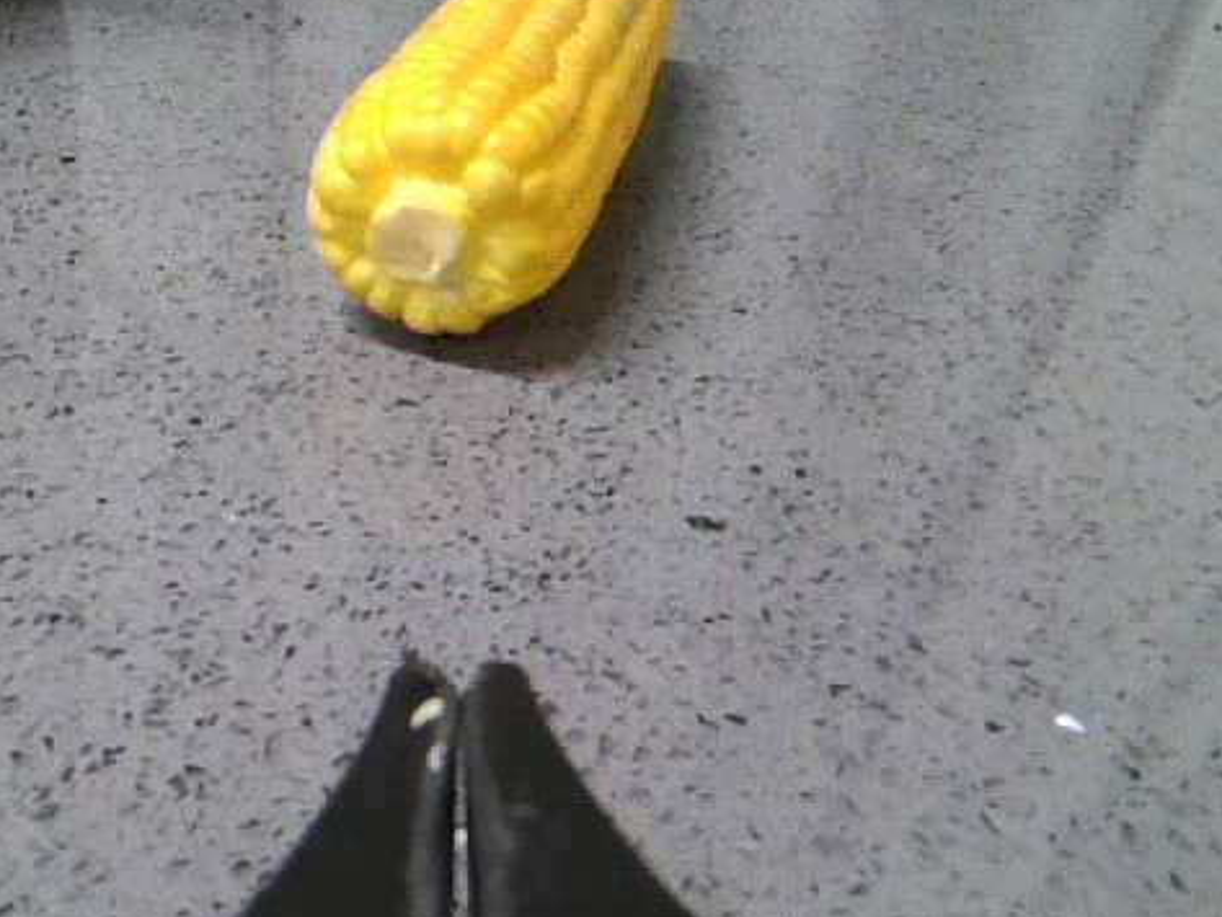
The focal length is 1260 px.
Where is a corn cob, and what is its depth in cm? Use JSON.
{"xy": [497, 112], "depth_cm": 20.6}
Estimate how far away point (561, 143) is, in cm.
21.3
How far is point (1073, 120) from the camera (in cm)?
33.8
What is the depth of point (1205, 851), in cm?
15.8
